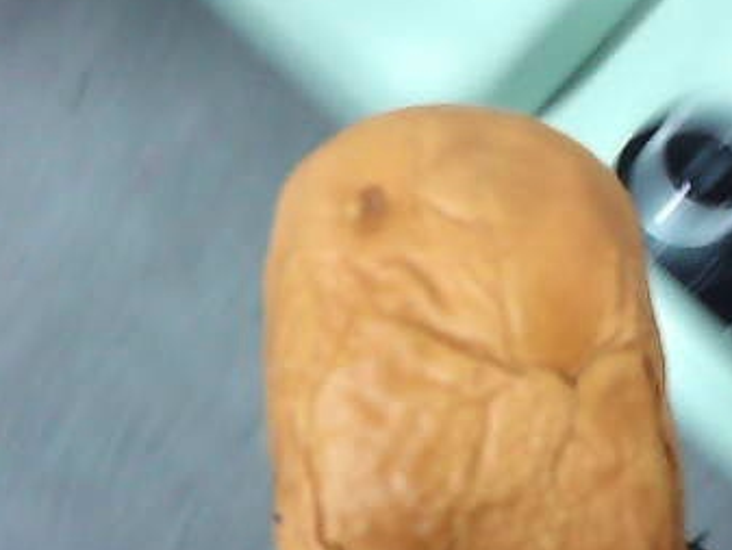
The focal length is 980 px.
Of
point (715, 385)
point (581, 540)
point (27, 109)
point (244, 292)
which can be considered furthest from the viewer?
point (27, 109)

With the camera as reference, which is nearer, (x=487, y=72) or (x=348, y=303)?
(x=348, y=303)

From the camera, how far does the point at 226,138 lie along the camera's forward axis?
1.231 feet

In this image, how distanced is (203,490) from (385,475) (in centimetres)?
24.7

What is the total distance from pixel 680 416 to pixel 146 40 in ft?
0.831

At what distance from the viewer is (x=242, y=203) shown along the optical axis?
366 mm

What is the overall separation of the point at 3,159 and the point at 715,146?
0.890 ft

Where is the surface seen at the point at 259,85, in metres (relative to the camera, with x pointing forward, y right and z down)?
(0.378, -0.038, -0.070)

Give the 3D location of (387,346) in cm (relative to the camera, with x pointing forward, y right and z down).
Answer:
(10.7, 0.2, 0.8)

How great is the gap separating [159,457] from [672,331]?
0.183 meters

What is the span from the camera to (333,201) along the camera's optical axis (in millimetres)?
116

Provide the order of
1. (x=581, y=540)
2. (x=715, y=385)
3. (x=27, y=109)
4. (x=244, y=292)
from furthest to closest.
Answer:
(x=27, y=109) > (x=244, y=292) > (x=715, y=385) > (x=581, y=540)

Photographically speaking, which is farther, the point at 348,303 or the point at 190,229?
the point at 190,229

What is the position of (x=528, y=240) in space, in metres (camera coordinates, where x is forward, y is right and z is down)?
(0.110, 0.018, -0.004)

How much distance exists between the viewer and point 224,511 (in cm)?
33.3

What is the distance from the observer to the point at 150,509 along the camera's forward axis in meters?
0.340

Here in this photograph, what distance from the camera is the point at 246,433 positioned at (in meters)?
0.339

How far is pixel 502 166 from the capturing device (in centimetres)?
11.6

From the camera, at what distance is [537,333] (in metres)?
0.107

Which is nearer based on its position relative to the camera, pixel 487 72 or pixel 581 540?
pixel 581 540

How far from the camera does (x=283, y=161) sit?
0.366 metres

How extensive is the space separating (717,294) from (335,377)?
17.6 centimetres

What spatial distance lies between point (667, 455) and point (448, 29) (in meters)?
0.174
